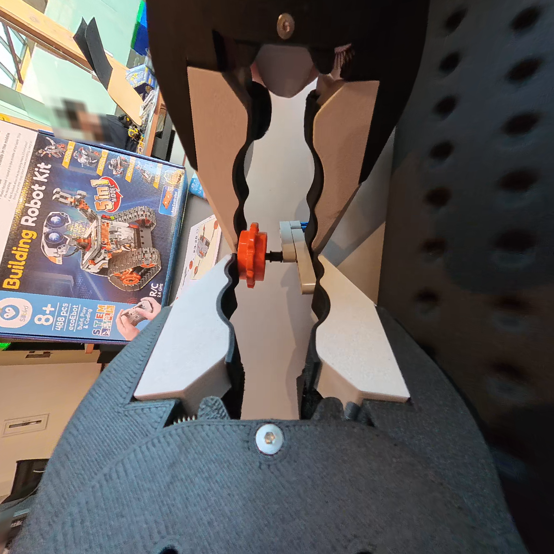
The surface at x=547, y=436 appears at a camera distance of 6.6 cm.
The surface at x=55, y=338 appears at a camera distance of 34.5 cm.
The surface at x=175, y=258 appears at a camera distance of 44.1 cm.
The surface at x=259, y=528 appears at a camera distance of 3.9 cm.
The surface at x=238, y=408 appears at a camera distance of 20.9 cm.
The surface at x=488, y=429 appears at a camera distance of 7.5 cm.
